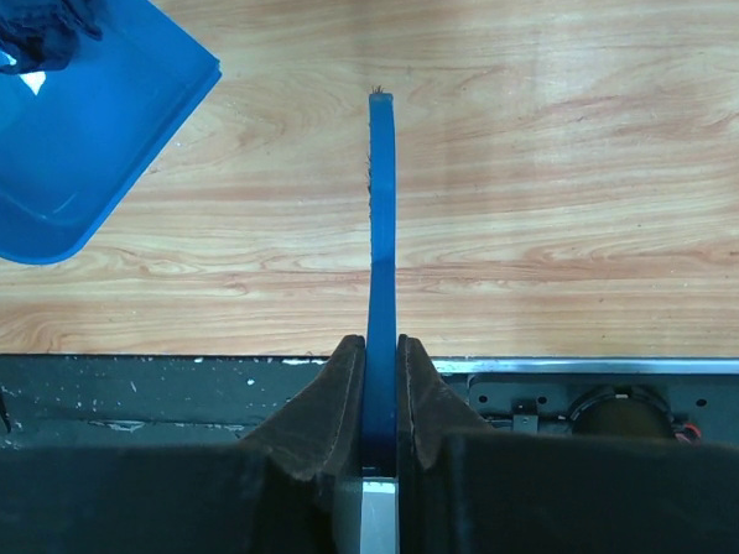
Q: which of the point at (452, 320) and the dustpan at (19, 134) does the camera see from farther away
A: the point at (452, 320)
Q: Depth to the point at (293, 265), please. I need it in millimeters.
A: approx. 365 millimeters
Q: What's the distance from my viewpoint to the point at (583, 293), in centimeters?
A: approx. 33.4 centimeters
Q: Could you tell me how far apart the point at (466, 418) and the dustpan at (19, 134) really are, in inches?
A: approx. 7.9 inches
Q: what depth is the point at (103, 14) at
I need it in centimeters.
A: approx. 17.1 centimeters
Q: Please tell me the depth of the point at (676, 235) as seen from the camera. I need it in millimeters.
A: approx. 308 millimeters
